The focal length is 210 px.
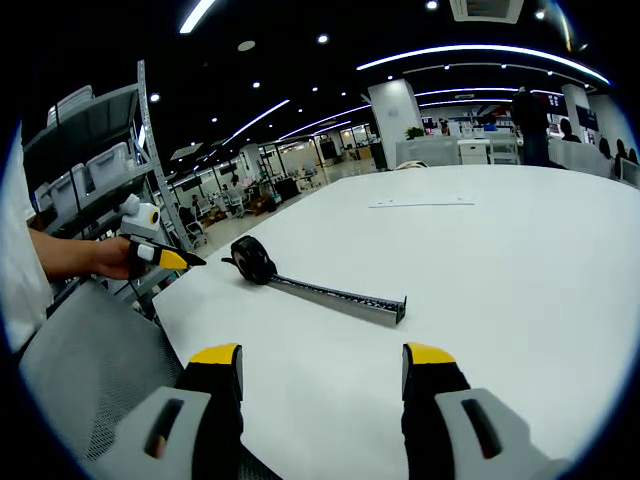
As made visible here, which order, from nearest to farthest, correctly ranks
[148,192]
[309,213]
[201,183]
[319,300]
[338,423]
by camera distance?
1. [338,423]
2. [319,300]
3. [309,213]
4. [148,192]
5. [201,183]

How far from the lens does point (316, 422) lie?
0.134 metres

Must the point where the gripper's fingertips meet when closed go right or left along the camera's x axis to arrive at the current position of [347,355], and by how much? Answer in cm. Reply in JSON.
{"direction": "right", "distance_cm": 2.1}

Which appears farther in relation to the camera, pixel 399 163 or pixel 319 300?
pixel 399 163

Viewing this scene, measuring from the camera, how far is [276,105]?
13.672ft

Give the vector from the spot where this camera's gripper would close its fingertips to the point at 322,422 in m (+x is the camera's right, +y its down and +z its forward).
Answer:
(-0.005, 0.087, 0.008)

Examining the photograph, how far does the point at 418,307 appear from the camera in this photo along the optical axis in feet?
0.723

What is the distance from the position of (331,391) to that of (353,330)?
78 millimetres

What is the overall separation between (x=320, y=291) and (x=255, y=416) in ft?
0.613

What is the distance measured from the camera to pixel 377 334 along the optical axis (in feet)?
0.681

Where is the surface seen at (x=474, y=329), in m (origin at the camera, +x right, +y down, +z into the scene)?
(0.154, 0.084, 0.163)

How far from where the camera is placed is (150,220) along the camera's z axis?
0.959ft

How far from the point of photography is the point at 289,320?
269 millimetres

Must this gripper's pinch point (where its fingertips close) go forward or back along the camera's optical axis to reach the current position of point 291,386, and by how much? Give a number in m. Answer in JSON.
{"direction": "forward", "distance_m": 0.049}

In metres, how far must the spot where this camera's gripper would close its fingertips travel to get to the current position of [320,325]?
0.126

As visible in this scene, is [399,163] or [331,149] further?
[331,149]

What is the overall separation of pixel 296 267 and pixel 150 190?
154.3 cm

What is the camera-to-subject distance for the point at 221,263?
54.6 cm

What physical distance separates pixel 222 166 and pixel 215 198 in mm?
1078

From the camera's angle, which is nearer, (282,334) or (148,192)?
(282,334)

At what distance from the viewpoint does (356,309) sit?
0.829 feet

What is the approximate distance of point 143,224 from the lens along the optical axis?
10.81 inches

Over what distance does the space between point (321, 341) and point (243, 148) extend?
650.2cm

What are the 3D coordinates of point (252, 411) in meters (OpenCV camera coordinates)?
(-0.070, 0.162, 0.152)

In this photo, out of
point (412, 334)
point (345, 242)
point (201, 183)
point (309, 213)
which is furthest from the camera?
point (201, 183)

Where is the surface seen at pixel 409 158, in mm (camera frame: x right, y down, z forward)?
(546, -560, 1181)

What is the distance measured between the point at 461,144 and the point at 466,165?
7.450 ft
